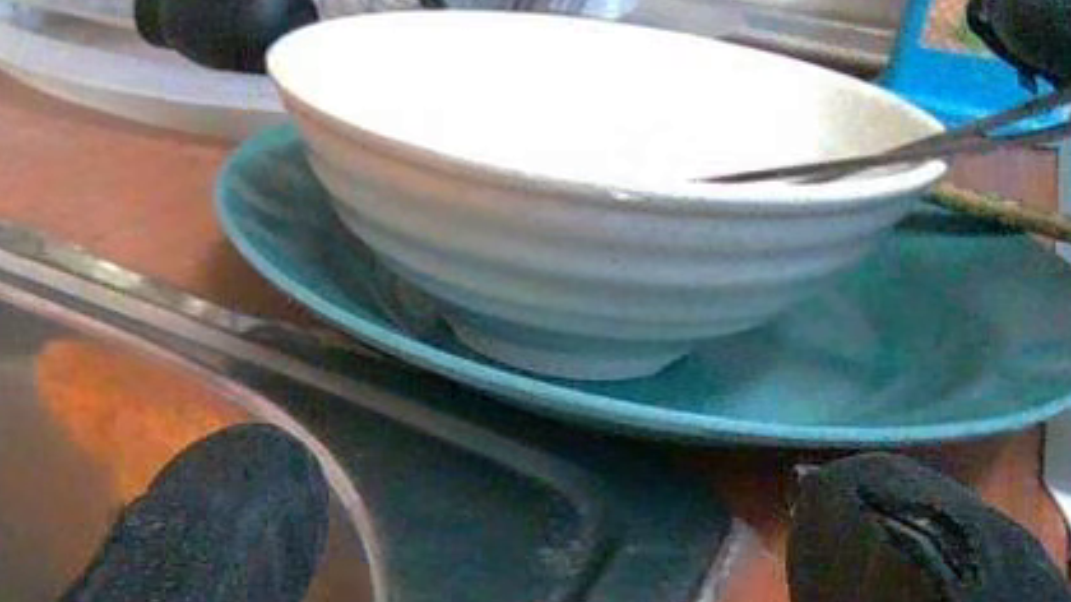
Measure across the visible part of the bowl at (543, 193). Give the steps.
Physical size ≈ 12.0 cm
Edge pixels: (313, 160), (878, 241)
Size in pixels = √((878 − 313)² + (241 − 160)²) = 571 px
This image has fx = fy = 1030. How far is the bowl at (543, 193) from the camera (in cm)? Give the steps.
Distance from the camera = focal length × physical size ÷ size in pixels = 1030 × 12.0 ÷ 571 = 21.6 cm
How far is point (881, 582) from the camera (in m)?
0.081
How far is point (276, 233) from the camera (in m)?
0.253
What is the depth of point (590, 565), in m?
0.199
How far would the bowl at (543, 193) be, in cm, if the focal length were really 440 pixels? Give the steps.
Distance from the camera = focal length × physical size ÷ size in pixels = 440 × 12.0 ÷ 571 = 9.2 cm
